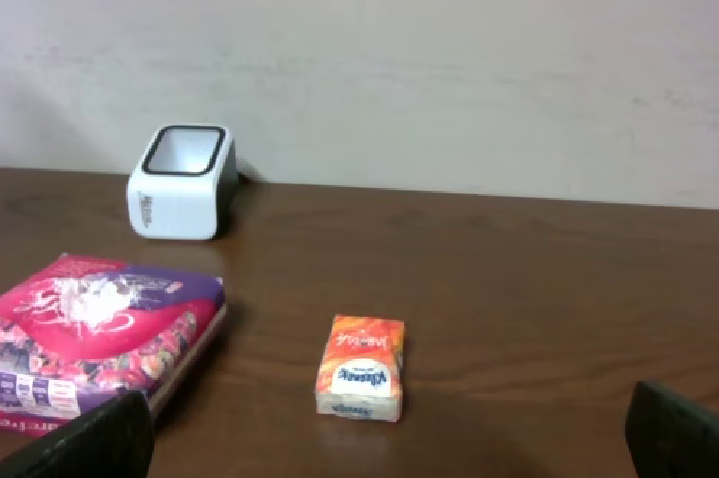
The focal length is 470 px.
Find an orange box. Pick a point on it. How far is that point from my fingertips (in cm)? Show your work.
Where the fingertips would meet: pixel (380, 431), depth ≈ 9.5 cm
Orange box: pixel (358, 386), depth ≈ 28.6 cm
Ahead = object depth - fingertip depth = 28.6 - 9.5 = 19.1 cm
Right of the fingertips ≈ -1.4 cm
Down from the fingertips ≈ 4.3 cm
Straight-line distance = sqrt(ahead^2 + right^2 + down^2) = sqrt(19.1^2 + (-1.4)^2 + 4.3^2) = 19.6 cm
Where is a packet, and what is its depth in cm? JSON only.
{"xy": [100, 330], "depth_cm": 27.6}
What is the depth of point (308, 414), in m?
0.30
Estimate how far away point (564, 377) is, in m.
0.34
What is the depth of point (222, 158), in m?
0.48
